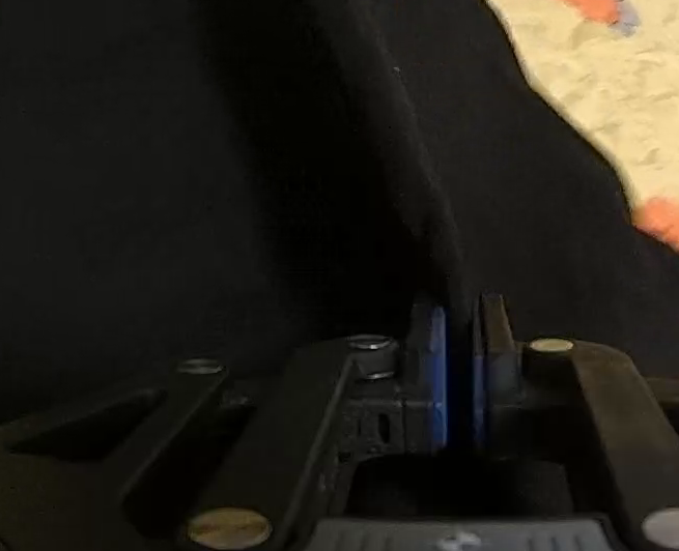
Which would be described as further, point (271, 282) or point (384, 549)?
point (271, 282)

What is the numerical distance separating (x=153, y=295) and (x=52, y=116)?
0.178 feet

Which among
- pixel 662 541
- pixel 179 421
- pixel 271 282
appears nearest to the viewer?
pixel 662 541

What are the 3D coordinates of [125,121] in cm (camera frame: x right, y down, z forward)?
(-5.6, -3.8, 19.2)

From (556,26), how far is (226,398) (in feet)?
1.14

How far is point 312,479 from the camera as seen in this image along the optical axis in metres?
0.07

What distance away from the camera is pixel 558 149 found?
0.28 m

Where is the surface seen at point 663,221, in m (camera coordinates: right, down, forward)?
(0.145, -0.022, 0.326)

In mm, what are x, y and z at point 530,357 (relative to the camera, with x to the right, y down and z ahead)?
(26, 12, 103)

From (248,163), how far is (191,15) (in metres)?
0.05

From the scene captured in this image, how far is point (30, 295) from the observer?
160 millimetres

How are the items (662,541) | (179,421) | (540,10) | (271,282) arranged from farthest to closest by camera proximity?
(540,10)
(271,282)
(179,421)
(662,541)

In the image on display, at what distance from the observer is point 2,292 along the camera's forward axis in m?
0.16

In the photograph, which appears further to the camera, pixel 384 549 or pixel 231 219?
pixel 231 219

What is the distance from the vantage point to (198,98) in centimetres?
20.3

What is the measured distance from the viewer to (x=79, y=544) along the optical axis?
0.06 metres

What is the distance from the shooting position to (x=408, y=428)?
101 mm

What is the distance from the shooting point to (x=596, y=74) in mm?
374

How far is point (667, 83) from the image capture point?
40.8cm

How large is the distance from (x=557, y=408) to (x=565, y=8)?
359 mm

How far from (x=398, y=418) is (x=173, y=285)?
90mm

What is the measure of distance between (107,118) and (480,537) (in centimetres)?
15.9
